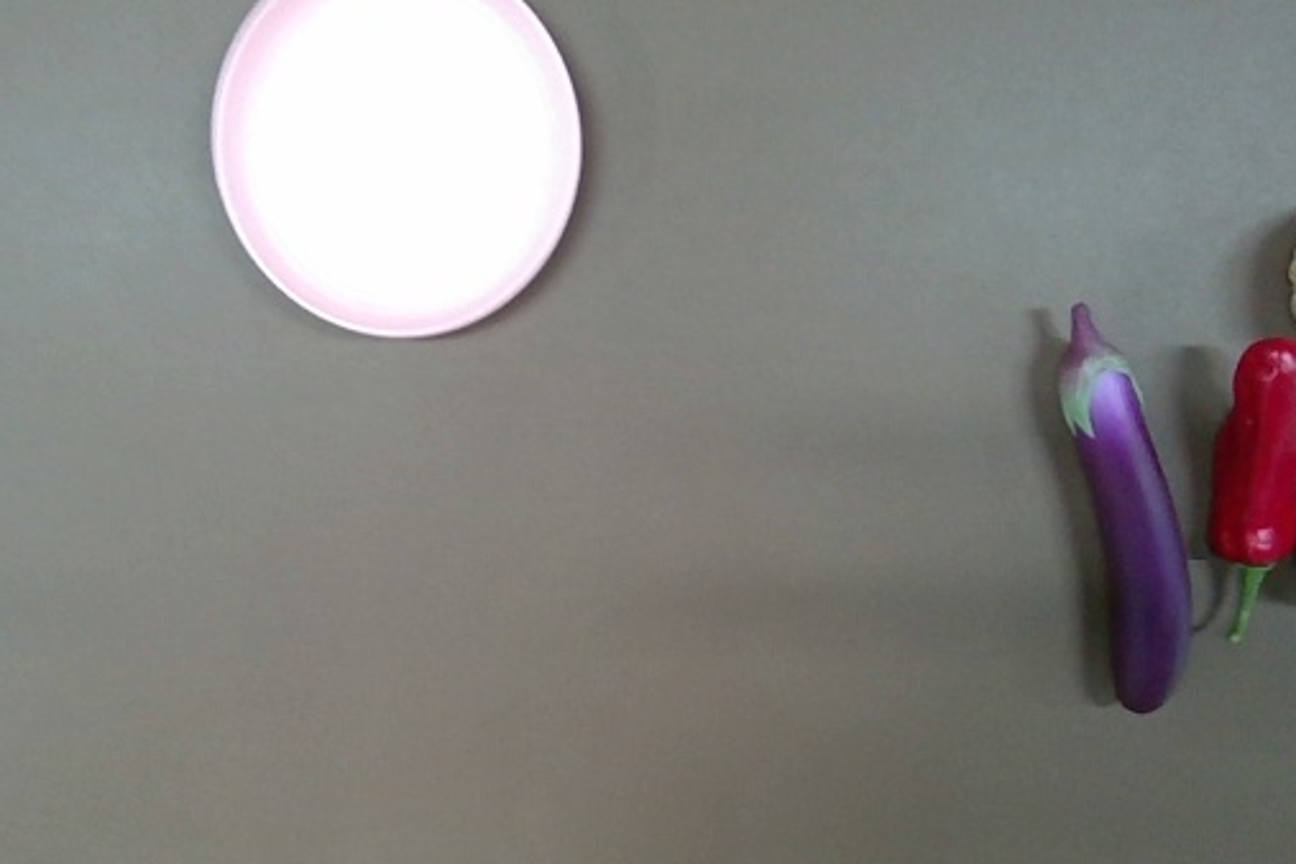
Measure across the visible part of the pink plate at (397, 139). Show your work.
True span: about 20.1 cm
Opposite edges: (258, 2), (532, 277)
Apparent span = sqrt((532 - 258)^2 + (277 - 2)^2) = 388 px
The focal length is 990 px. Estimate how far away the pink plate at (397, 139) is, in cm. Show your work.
Distance = focal length * true span / apparent span = 990 * 20.1 / 388 = 51.3 cm
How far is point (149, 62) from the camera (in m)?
0.55
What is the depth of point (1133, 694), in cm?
59.8
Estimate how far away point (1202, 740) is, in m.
0.63
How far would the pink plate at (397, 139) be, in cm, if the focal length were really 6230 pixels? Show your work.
Distance = focal length * true span / apparent span = 6230 * 20.1 / 388 = 322.7 cm
